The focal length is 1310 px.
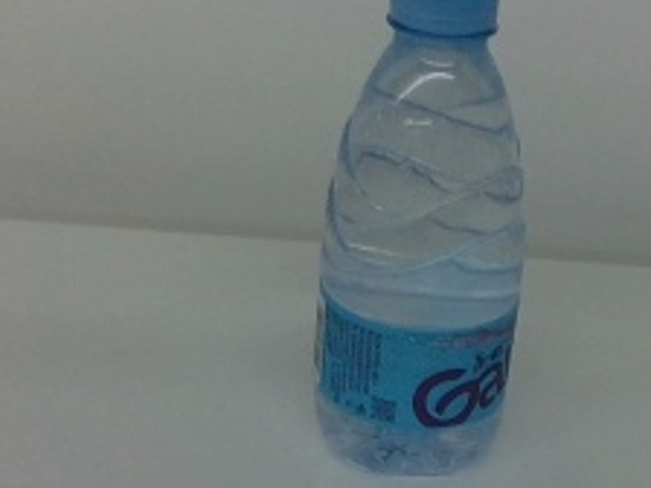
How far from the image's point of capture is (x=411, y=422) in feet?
1.31

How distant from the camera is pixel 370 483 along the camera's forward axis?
0.44 m

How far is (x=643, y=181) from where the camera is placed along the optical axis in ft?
2.09

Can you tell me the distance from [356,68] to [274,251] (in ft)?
0.31

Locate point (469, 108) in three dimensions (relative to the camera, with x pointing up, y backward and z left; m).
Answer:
(0.039, -0.382, -0.042)

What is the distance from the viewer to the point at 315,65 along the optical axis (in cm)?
61.8

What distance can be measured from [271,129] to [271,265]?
76 mm

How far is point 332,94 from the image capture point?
24.58 inches

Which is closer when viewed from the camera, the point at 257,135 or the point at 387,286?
the point at 387,286

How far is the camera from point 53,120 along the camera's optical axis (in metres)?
0.64

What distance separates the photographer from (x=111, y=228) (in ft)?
2.01

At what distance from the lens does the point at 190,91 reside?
0.63 m

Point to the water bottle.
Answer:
[419,248]

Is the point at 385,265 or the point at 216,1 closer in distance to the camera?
the point at 385,265

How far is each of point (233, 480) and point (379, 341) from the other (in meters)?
0.08

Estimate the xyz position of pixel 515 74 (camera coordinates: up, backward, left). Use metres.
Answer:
(0.080, -0.616, -0.089)

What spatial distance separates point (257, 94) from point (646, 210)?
0.20 m

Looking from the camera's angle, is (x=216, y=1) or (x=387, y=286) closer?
(x=387, y=286)
